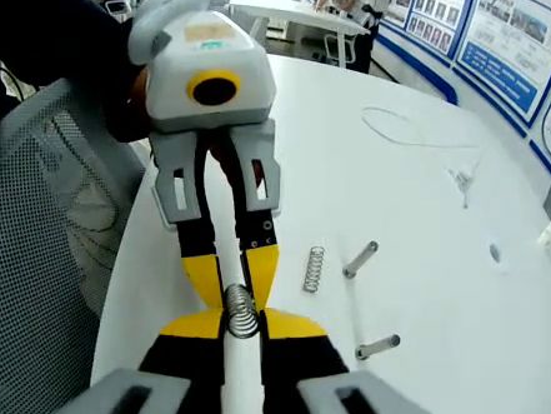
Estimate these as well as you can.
### Tell me the distance from the camera to the spot at pixel x=181, y=179. Tell me briefly.
Roughly 157 millimeters from the viewpoint.

### Along the camera's optical axis, how much farther is the spot at pixel x=421, y=362 than the spot at pixel x=220, y=36? Tell me briefly.
119 millimeters behind.

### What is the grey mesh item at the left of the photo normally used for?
Sitting on

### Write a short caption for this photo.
Grippers at work over a white table

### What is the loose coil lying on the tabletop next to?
Two metal pegs

### I'm wondering how far the spot at pixel x=181, y=179 is from the pin @ x=360, y=260. Tell me briefly.
It comes to 194 millimeters.

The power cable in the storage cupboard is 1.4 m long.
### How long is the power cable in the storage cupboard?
The power cable in the storage cupboard is 1.4 m long.

### Report the depth value at the pin @ x=360, y=260. Tell me briefly.
Roughly 260 millimeters from the viewpoint.

